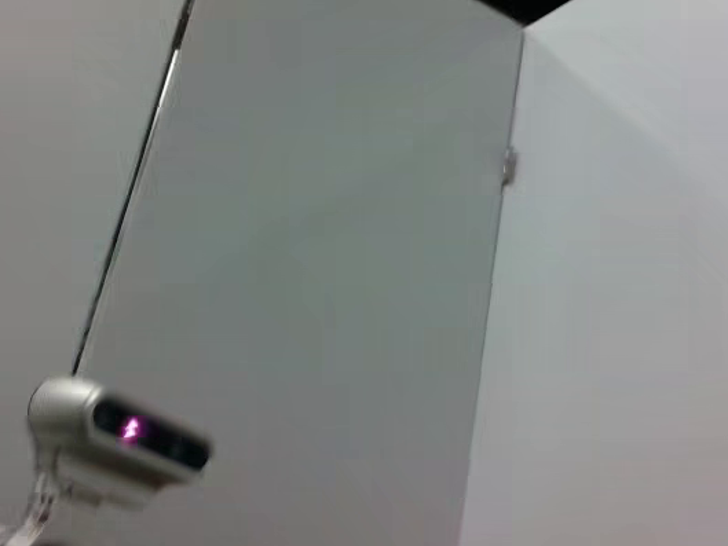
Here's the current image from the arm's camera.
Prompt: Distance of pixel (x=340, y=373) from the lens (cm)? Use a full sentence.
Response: Seen from the camera, pixel (x=340, y=373) lies at a depth of 82.0cm.

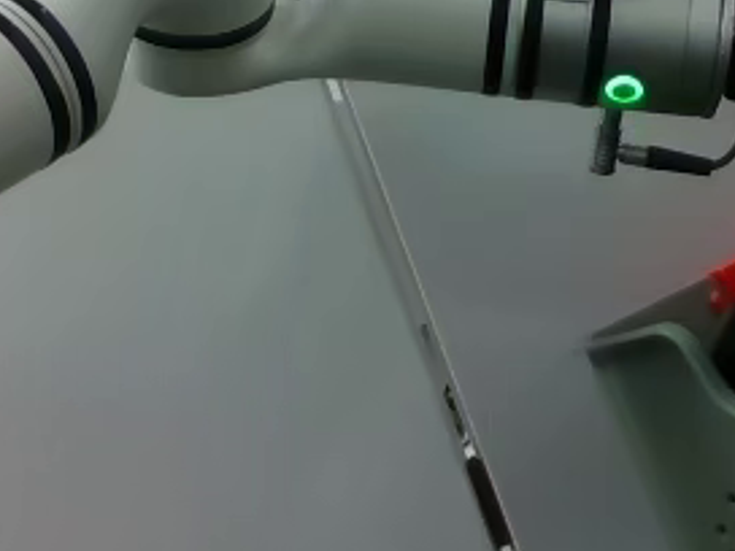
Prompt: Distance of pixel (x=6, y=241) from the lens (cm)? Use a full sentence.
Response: Seen from the camera, pixel (x=6, y=241) lies at a depth of 73.6cm.

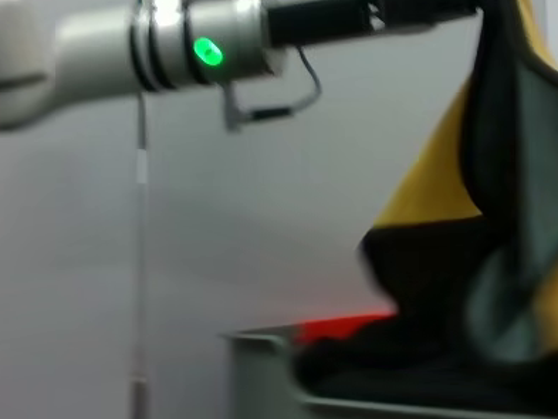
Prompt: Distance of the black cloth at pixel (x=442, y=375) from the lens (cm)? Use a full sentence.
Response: Seen from the camera, the black cloth at pixel (x=442, y=375) lies at a depth of 55.7cm.

